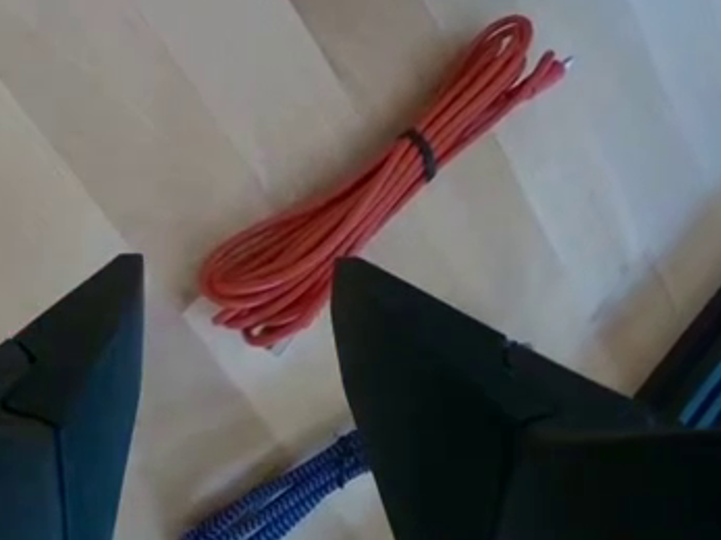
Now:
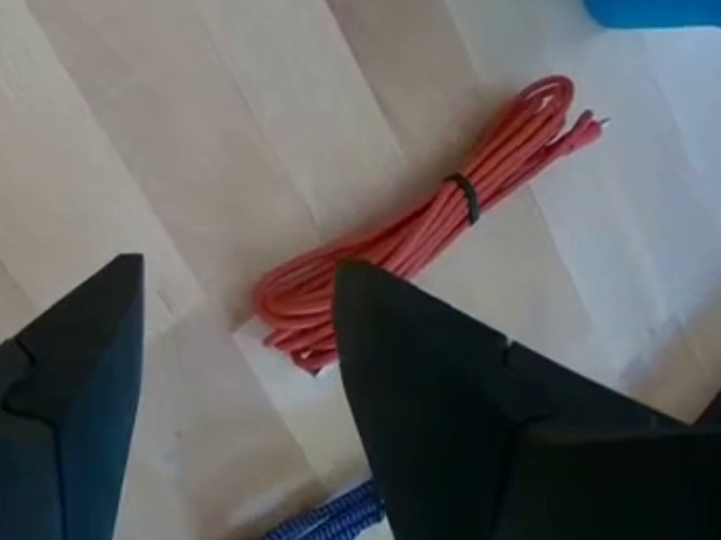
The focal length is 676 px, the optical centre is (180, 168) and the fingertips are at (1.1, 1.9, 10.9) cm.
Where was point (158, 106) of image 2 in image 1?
[86, 85]
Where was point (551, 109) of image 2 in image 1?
[510, 51]
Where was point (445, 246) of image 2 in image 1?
[399, 207]
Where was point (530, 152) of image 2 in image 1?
[490, 99]
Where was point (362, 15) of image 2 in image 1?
out of view
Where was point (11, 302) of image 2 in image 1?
out of view
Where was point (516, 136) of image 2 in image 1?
[475, 82]
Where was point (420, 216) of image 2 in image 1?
[373, 178]
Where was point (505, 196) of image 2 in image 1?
[464, 148]
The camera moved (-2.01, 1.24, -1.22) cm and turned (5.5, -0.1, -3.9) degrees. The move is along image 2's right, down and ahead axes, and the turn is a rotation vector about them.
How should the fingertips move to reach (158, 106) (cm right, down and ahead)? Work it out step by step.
Match in image 1: (86, 85)
Lens distortion: small
Without the rotation = (86, 85) rotated by (-5.5, 0.1, 3.9) degrees = (92, 144)
Disparity in x = 92 - 158 = -66 px
Pixels from centre = 92 - 180 = -88 px
Depth = (focal length · move right - pixels from centre · move ahead) / disparity = (676 · (-2.01) - (-88) · (-1.22)) / (-66) = (-1358.76 - 107.36) / (-66) = -1466.12 / (-66) = 22.2 cm
Right of the camera = (x - centre x) · depth / focal length = (158 - 180) · 22.2 / 676 = -0.7 cm
Down from the camera = (y - centre y) · depth / focal length = (106 - 168) · 22.2 / 676 = -2.0 cm
From the fingertips = (right, down, depth) - fingertips = (-0.7, -2.0, 22.2) - (1.1, 1.9, 10.9) = (-1.8, -3.9, 11.3) cm
Between the fingers? no
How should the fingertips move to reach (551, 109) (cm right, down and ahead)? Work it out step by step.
Match in image 1: (510, 51)
Lens distortion: small
Without the rotation = (510, 51) rotated by (-5.5, 0.1, 3.9) degrees = (513, 139)
Disparity in x = 513 - 551 = -38 px
Pixels from centre = 513 - 180 = 333 px
Depth = (focal length · move right - pixels from centre · move ahead) / disparity = (676 · (-2.01) - 333 · (-1.22)) / (-38) = (-1358.76 - (-406.26)) / (-38) = -952.5 / (-38) = 25.1 cm
Right of the camera = (x - centre x) · depth / focal length = (551 - 180) · 25.1 / 676 = 13.8 cm
Down from the camera = (y - centre y) · depth / focal length = (109 - 168) · 25.1 / 676 = -2.2 cm
From the fingertips = (right, down, depth) - fingertips = (13.8, -2.2, 25.1) - (1.1, 1.9, 10.9) = (12.7, -4.1, 14.2) cm
Between the fingers? no
